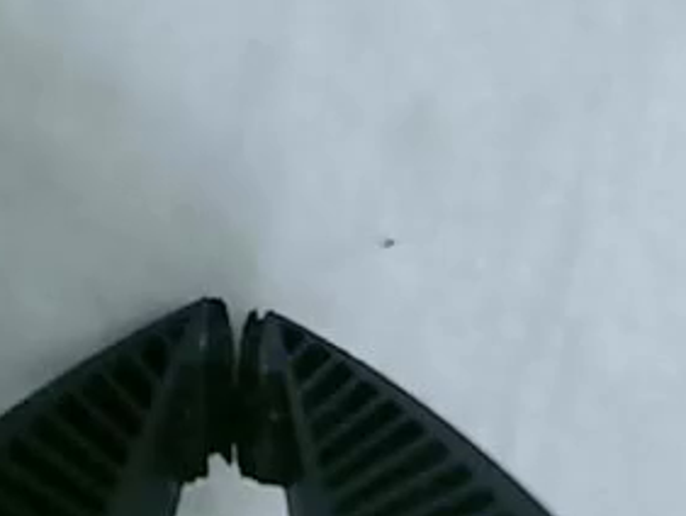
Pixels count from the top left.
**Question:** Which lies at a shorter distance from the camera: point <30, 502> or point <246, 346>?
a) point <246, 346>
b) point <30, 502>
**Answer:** b

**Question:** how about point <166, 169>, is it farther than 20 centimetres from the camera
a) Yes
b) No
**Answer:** b

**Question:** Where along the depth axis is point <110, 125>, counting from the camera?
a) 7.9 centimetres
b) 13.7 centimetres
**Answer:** b

